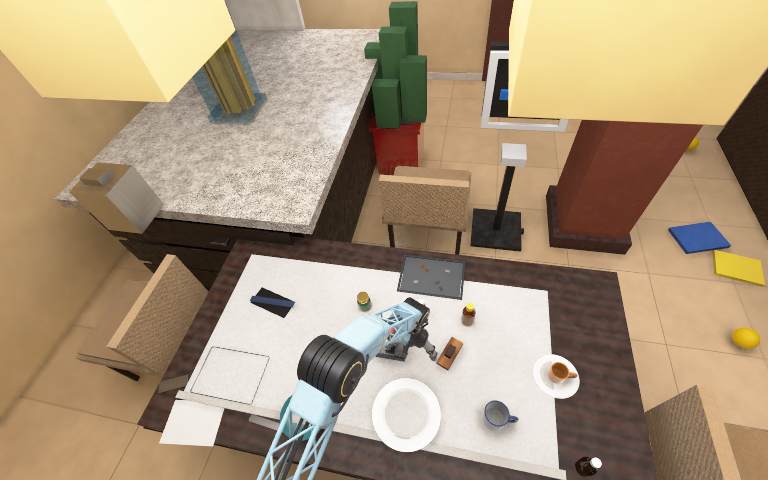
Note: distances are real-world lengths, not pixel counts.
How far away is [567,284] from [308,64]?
2.283 metres

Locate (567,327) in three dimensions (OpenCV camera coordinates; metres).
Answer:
(0.773, 0.369, 1.583)

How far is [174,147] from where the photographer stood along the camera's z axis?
227.1 cm

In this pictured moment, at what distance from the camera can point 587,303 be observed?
164.1 centimetres

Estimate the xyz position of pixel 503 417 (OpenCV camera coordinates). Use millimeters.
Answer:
(441, 655, 1388)

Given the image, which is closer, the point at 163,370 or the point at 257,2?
the point at 163,370

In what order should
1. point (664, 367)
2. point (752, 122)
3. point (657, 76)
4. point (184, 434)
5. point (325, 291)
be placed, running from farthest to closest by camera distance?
point (752, 122)
point (664, 367)
point (325, 291)
point (184, 434)
point (657, 76)

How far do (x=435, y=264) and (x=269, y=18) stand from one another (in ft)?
8.509

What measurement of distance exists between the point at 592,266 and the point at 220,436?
244.0 centimetres

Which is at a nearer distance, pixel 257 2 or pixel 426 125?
pixel 257 2

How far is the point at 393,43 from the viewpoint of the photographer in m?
2.549

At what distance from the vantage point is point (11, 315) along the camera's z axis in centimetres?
230.5

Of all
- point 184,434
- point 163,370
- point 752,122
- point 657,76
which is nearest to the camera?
point 657,76

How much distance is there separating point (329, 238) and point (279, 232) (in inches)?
17.44

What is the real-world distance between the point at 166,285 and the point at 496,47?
6.594 ft

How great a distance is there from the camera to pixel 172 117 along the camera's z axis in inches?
97.47

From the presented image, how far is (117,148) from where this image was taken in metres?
2.317

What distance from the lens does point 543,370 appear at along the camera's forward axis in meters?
1.478

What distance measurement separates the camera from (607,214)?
2.424m

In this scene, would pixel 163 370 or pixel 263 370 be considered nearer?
pixel 263 370

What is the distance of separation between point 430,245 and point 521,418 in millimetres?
1583

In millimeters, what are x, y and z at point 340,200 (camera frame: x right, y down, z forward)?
(-295, -268, 2546)

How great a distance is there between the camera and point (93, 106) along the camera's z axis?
266.8 centimetres
